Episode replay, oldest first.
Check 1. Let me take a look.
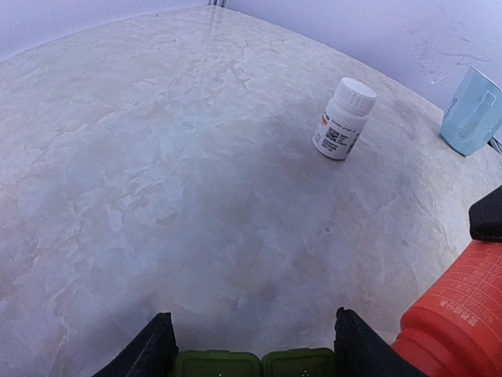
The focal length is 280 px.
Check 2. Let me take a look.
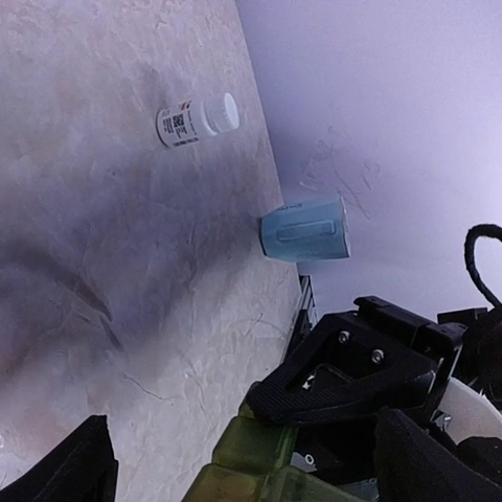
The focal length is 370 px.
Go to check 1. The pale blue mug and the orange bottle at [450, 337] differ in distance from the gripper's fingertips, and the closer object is the orange bottle.
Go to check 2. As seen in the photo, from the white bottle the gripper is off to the right.
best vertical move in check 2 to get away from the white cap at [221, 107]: down
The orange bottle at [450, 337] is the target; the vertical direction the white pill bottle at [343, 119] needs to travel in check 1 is down.
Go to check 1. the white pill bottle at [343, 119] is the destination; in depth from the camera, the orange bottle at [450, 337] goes farther
